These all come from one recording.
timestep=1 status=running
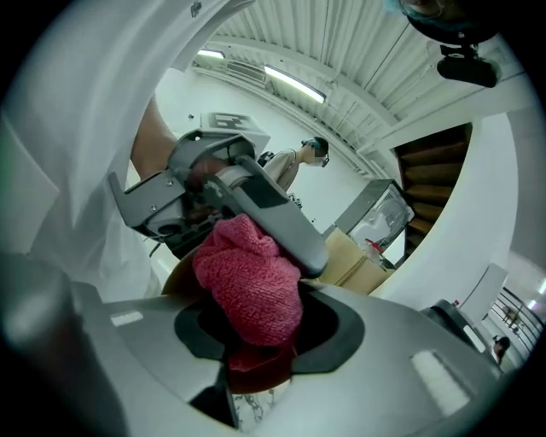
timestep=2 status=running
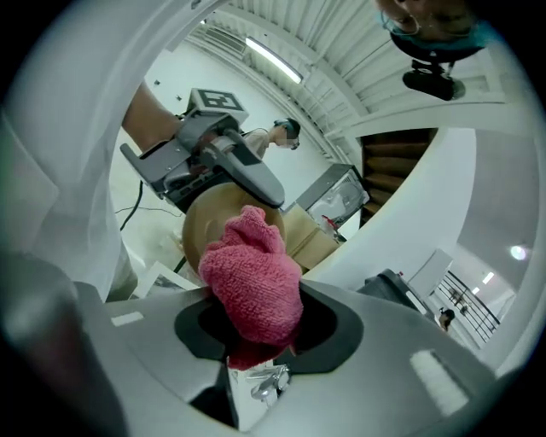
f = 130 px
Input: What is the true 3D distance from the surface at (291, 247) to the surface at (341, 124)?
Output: Just about 2.667 meters.
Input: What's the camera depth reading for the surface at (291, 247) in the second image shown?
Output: Close to 0.864 meters.
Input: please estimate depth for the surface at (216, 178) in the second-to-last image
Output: It's 0.106 meters away.
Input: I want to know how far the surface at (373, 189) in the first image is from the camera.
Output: It's about 1.358 meters away.
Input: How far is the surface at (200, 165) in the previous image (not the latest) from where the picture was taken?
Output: Roughly 0.101 meters.
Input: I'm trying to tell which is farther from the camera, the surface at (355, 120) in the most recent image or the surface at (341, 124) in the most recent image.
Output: My answer is the surface at (341, 124) in the most recent image.
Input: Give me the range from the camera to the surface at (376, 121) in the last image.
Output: Close to 1.141 meters.
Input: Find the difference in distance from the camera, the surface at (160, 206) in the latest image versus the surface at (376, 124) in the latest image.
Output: Just about 0.456 meters.
